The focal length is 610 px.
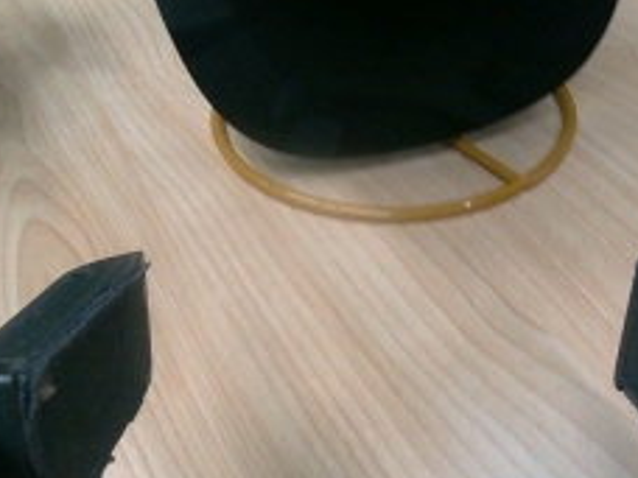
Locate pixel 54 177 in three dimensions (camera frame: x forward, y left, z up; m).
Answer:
(0.253, 0.109, 0.025)

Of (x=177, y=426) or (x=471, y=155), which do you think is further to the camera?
(x=471, y=155)

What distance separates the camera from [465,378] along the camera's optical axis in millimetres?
174

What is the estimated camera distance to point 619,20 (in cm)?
33.4

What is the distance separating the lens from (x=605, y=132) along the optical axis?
10.15 inches

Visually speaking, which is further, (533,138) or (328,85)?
(533,138)

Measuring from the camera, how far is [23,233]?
0.229 metres

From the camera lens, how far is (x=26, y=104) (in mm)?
297

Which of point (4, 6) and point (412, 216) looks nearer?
point (412, 216)

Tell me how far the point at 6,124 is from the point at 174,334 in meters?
0.161

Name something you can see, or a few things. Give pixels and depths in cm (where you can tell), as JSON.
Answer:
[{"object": "cap", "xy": [376, 23], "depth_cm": 21.8}, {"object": "ring", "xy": [390, 199]}]

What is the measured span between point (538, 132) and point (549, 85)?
2.1 cm

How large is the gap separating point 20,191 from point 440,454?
193 millimetres

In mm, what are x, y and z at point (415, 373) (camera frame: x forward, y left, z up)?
(176, -28, -39)

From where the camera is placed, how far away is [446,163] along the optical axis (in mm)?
246

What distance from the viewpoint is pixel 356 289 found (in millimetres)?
201

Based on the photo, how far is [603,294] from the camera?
19.4cm

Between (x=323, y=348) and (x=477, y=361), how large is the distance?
4.6 cm
